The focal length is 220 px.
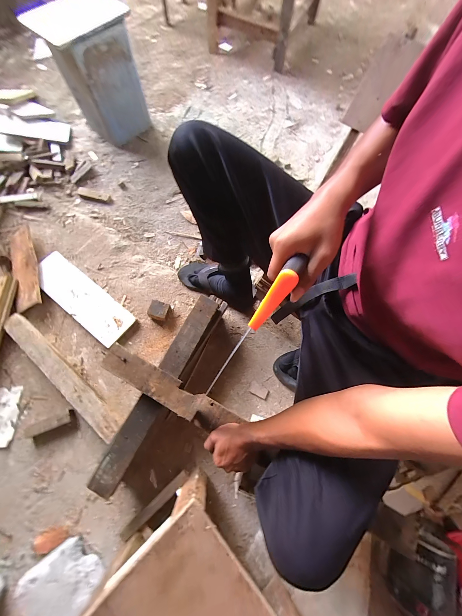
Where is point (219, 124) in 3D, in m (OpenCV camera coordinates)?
(-0.059, -0.972, 1.176)

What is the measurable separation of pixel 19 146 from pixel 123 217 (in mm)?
543

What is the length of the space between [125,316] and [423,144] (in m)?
0.741

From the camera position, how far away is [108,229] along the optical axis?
85.6cm

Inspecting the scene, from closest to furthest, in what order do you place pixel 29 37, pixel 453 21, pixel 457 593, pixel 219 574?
pixel 453 21
pixel 219 574
pixel 457 593
pixel 29 37

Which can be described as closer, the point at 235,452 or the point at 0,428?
the point at 235,452

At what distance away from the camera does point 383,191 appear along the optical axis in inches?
10.33

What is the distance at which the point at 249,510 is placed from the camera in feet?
1.793

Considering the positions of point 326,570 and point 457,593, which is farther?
point 457,593

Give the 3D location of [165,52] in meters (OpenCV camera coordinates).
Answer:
(-0.411, -1.593, 1.385)

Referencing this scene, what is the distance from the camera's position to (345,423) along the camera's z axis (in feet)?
0.914

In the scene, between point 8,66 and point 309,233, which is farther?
point 8,66

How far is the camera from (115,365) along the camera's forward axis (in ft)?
1.676

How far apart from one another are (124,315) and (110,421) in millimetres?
303

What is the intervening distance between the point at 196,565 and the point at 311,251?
498 mm

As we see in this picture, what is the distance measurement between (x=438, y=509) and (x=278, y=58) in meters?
2.124

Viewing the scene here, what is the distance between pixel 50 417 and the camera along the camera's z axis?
1.942 ft

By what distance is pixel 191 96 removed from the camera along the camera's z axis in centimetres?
122.8

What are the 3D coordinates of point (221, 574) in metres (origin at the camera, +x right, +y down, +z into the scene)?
(-0.015, 0.417, 0.347)

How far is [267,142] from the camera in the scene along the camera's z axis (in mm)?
1119

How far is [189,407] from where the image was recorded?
0.494 meters

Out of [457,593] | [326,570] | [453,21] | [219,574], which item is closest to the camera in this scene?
[453,21]

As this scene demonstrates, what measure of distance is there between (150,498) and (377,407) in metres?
0.601
